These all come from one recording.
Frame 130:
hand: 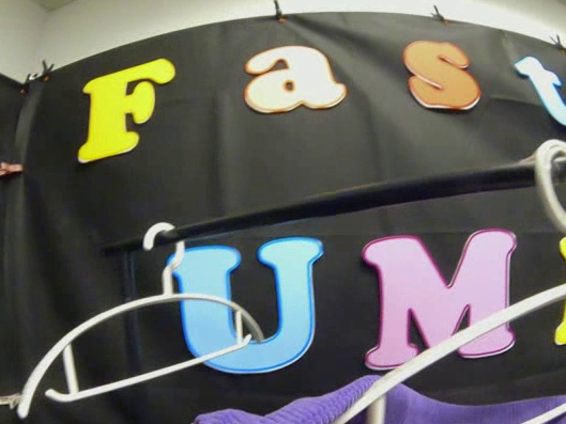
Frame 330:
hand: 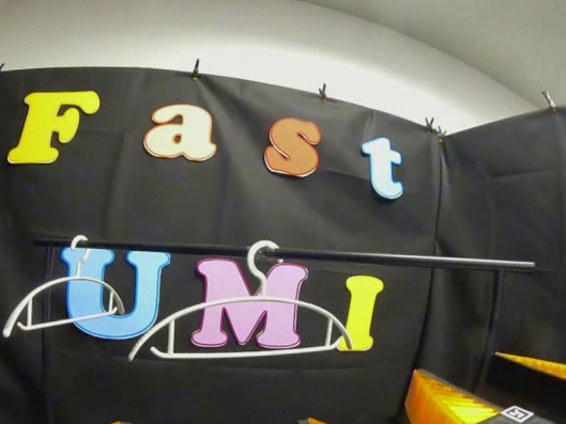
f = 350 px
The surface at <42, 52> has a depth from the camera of 1.17 metres.
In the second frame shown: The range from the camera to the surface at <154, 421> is 0.84 metres.
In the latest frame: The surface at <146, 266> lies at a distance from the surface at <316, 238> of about 0.56 metres.
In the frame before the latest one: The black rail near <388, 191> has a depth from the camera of 0.22 metres.
